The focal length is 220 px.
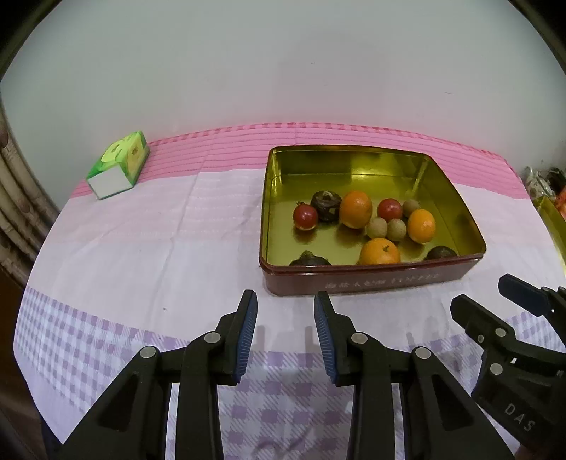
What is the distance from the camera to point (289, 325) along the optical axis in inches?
7.10

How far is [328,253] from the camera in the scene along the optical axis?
222mm

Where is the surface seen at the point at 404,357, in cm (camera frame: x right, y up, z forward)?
(4.7, -4.6, 6.6)

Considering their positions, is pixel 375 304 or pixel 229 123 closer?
pixel 375 304

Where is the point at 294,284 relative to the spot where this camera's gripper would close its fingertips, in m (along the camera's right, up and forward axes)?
(0.009, -0.003, 0.047)

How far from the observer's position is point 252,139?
1.202 ft

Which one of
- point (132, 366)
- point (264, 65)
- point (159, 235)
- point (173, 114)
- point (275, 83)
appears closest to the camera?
point (132, 366)

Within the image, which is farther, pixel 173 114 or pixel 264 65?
pixel 173 114

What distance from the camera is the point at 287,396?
0.143 metres

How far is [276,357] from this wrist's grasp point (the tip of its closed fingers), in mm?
73

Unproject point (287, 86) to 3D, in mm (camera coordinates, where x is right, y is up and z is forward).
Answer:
(8, 287, 337)

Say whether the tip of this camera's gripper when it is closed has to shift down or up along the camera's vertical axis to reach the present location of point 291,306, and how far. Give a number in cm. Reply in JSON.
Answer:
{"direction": "down", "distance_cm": 2.6}

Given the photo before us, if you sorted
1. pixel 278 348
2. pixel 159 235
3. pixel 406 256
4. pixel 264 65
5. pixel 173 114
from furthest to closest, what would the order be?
1. pixel 173 114
2. pixel 264 65
3. pixel 159 235
4. pixel 406 256
5. pixel 278 348

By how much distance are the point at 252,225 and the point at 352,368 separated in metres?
0.202

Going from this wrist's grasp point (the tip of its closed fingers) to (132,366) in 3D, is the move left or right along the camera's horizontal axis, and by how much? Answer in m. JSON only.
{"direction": "left", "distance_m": 0.054}

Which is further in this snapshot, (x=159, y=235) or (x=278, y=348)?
(x=159, y=235)

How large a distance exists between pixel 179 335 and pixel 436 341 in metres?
0.247

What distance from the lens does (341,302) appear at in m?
0.190

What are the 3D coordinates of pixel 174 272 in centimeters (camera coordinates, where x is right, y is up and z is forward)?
(-12.0, -3.7, 21.6)

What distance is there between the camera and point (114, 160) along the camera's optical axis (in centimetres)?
27.8

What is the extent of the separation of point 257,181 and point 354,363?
10.49 inches

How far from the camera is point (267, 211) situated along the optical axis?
21.2 cm

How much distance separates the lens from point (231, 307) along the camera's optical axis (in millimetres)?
192

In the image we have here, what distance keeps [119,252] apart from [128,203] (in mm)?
105

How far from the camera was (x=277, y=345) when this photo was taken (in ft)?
0.558

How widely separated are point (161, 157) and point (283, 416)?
462 millimetres

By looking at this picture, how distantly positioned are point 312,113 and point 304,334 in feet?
1.280
